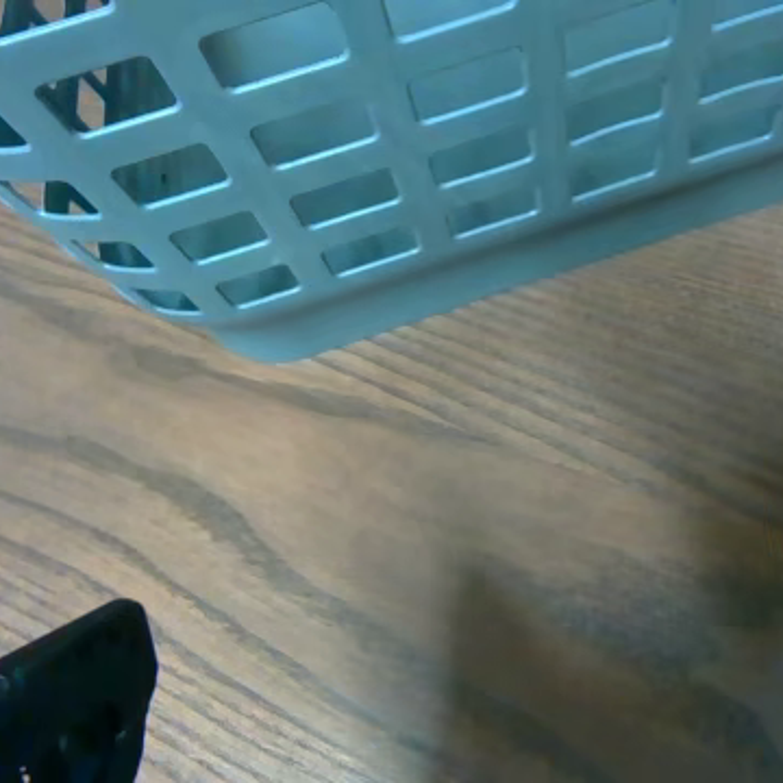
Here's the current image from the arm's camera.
Tell me the gap between the fingertips and the basket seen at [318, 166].
Roughly 11.5 cm
